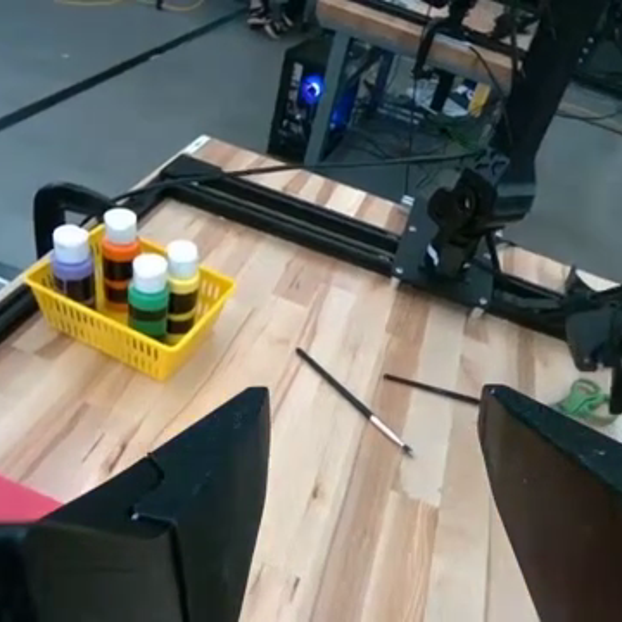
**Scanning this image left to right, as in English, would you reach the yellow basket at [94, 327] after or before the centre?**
before

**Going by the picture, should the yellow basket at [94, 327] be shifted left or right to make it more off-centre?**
left

